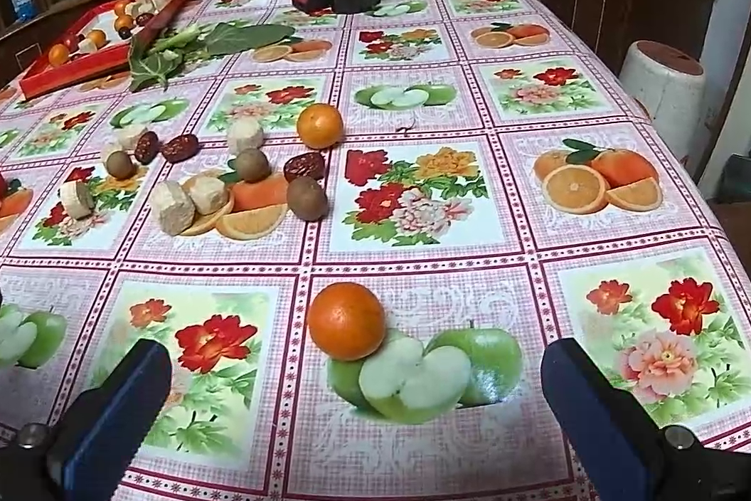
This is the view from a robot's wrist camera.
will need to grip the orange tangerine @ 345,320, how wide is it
3.4 centimetres
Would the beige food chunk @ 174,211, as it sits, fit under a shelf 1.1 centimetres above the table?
no
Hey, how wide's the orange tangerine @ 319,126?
3.2 centimetres
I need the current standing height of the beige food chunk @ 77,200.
2.6 centimetres
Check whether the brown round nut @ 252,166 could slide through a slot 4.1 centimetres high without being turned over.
yes
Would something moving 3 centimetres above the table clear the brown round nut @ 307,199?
yes
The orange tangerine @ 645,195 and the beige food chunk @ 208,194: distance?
27.5 centimetres
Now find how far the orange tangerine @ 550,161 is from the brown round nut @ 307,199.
16.0 centimetres
